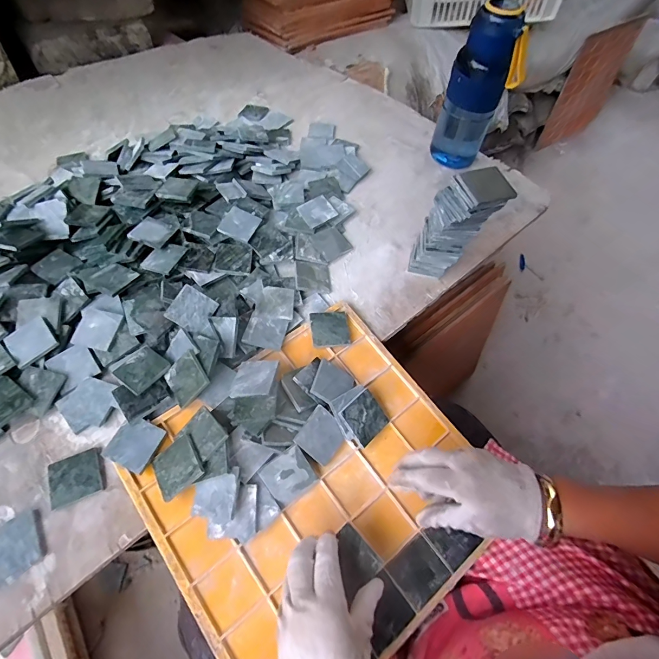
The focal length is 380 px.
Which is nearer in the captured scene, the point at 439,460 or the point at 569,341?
the point at 439,460

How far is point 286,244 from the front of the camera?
21.59 inches

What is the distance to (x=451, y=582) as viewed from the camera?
382 millimetres

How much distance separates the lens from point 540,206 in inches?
25.10

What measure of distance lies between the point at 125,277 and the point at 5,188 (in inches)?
13.25

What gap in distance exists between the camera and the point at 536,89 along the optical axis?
1343mm

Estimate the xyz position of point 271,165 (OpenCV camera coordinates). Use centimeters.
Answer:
(-9.5, -26.8, 61.5)

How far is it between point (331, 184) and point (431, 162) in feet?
0.651

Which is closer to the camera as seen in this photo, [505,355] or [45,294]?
[45,294]

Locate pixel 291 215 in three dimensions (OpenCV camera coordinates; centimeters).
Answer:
(-5.9, -17.6, 58.4)

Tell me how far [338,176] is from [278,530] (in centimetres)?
53.3

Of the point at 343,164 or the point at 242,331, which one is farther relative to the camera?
the point at 343,164

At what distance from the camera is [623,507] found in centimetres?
32.5

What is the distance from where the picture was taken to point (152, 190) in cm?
55.3

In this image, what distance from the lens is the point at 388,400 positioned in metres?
0.460

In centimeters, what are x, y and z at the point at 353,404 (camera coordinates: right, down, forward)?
(2.7, 8.5, 42.7)

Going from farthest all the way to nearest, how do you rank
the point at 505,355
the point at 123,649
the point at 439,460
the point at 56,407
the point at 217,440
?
the point at 505,355 → the point at 123,649 → the point at 56,407 → the point at 217,440 → the point at 439,460

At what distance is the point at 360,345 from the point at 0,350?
43.1 centimetres

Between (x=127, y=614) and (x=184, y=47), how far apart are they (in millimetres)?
1225

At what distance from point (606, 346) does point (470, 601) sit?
957 millimetres

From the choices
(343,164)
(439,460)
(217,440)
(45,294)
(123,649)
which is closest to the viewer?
(439,460)

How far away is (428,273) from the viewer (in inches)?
21.23

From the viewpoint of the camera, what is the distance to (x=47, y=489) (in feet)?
1.310
